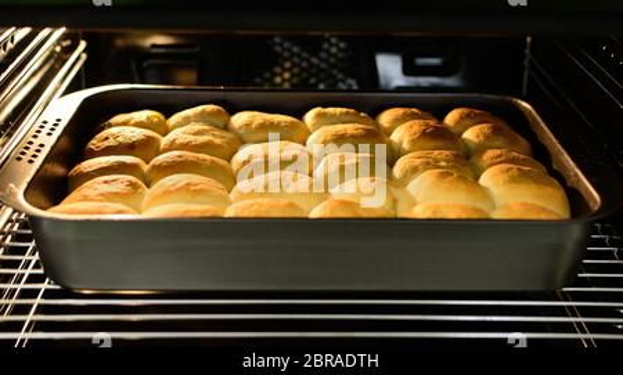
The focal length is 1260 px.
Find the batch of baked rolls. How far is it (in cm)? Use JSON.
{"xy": [312, 166], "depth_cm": 91.7}
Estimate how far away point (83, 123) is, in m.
0.959
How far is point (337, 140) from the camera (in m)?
0.931
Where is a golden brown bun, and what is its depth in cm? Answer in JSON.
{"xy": [280, 188], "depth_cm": 86.3}
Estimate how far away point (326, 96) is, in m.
0.999
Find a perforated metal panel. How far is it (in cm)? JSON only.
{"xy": [309, 64], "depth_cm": 132.3}
